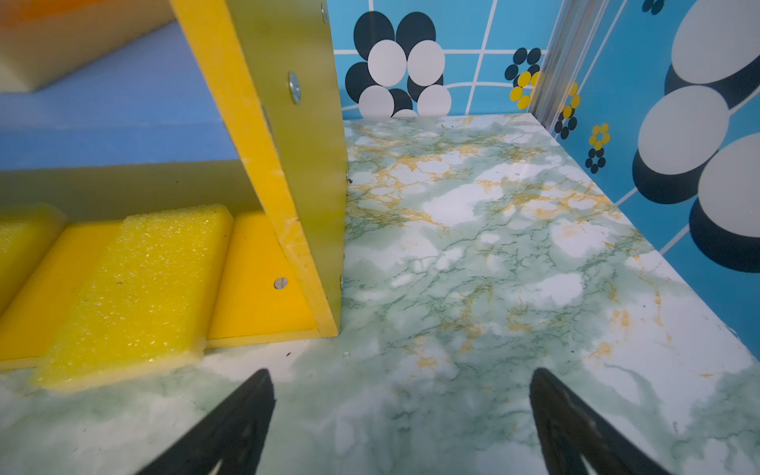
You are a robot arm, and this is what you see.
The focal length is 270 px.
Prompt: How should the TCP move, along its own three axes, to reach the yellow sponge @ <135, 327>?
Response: left 14.8 centimeters / down 2.5 centimeters / forward 4.9 centimeters

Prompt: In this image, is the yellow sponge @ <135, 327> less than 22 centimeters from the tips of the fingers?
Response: yes

